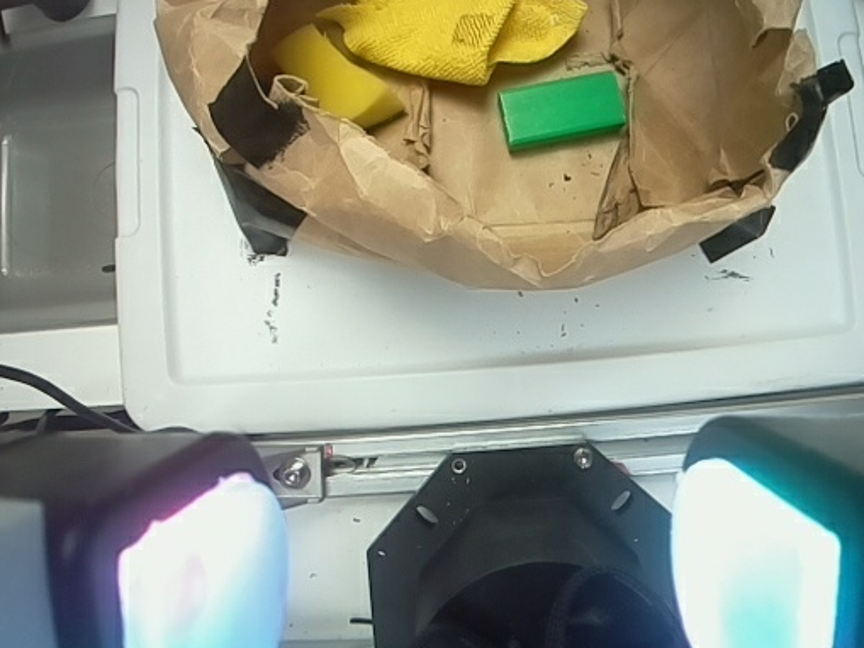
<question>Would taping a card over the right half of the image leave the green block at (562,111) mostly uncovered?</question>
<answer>No.</answer>
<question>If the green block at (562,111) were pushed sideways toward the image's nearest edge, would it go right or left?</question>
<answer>Right.</answer>
